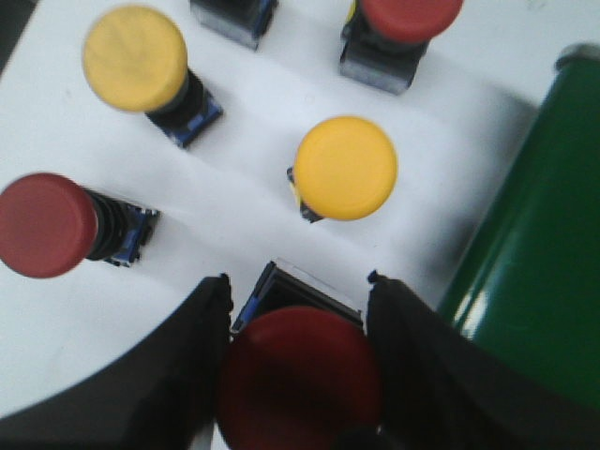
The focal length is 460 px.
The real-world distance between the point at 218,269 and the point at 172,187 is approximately 5.0 centimeters.
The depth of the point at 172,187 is 24.2 centimeters.
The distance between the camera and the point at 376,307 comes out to 12.3 centimeters.
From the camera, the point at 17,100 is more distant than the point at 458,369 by 16.6 centimeters.
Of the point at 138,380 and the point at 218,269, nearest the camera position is the point at 138,380.
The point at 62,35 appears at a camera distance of 24.5 centimeters.
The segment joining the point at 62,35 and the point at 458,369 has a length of 25.5 centimeters.
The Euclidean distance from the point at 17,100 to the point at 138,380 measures 22.7 centimeters.
